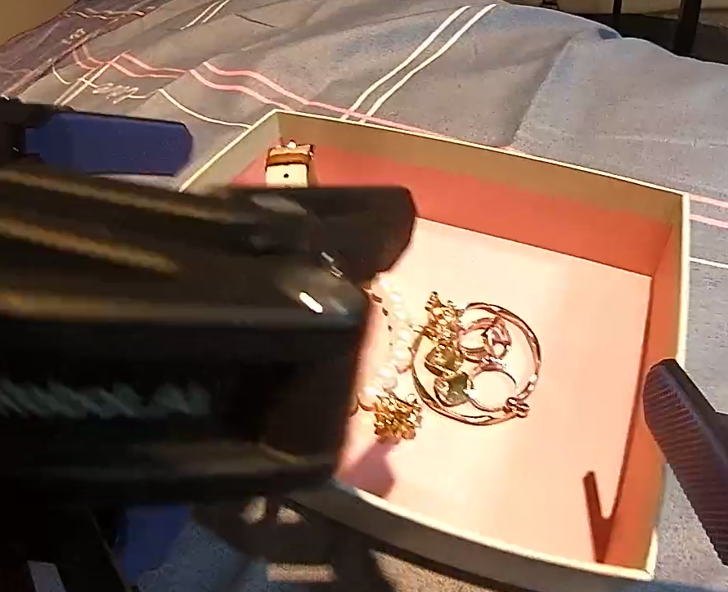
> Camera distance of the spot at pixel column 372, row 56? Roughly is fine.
34 cm
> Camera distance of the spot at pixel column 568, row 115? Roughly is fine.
27 cm
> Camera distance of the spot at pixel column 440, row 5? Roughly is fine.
38 cm
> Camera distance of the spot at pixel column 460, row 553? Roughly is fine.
12 cm
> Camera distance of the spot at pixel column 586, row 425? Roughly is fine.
16 cm
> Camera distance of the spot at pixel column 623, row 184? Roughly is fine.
18 cm
